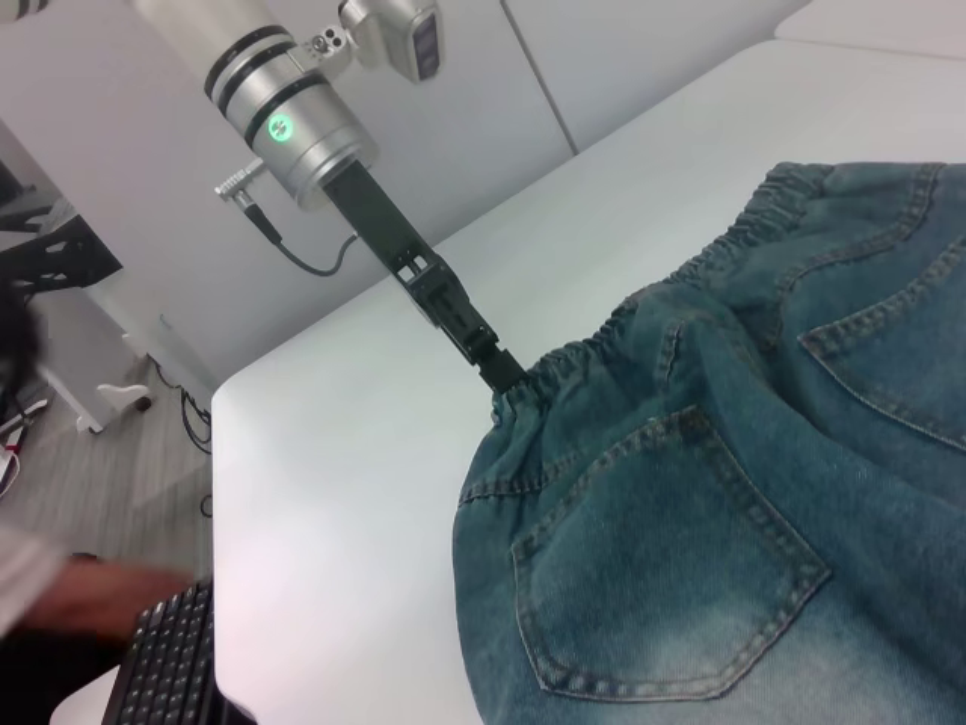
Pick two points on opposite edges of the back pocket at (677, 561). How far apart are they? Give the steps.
Real size ≈ 12.3 cm
Endpoints: (536, 676), (761, 494)
Apparent size = √((761 - 536)² + (676 - 494)²) = 289 px
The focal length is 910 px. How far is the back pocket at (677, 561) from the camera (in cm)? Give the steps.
Depth = focal length · real size / apparent size = 910 · 12.3 / 289 = 38.7 cm
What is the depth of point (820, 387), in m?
0.419
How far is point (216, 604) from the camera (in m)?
0.547
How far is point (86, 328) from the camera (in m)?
2.532
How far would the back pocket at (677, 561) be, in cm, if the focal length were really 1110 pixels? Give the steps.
Depth = focal length · real size / apparent size = 1110 · 12.3 / 289 = 47.2 cm
